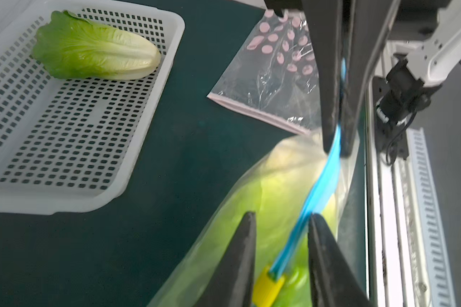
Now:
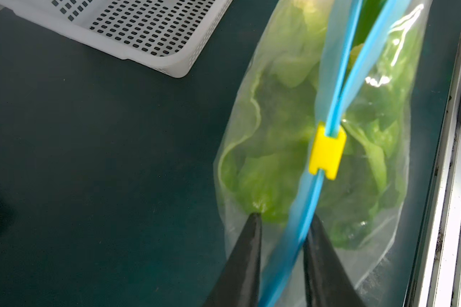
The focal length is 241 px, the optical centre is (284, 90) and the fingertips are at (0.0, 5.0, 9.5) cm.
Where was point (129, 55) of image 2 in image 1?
[58, 207]
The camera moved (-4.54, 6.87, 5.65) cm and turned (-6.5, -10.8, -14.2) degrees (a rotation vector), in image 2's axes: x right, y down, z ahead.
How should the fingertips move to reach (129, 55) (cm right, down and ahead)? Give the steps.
Same point in image 1: (58, 207)
Lens distortion: small, but non-square pixels can throw off triangulation
Estimated depth ≈ 27.3 cm
Right of the camera ≈ -17.6 cm
Down from the camera ≈ -3.7 cm
From the fingertips = (right, down, depth) - fingertips = (-17.6, -3.7, 27.3) - (0.0, 5.0, 9.5) = (-17.6, -8.7, 17.8) cm
Is that point where the fingertips would close? no
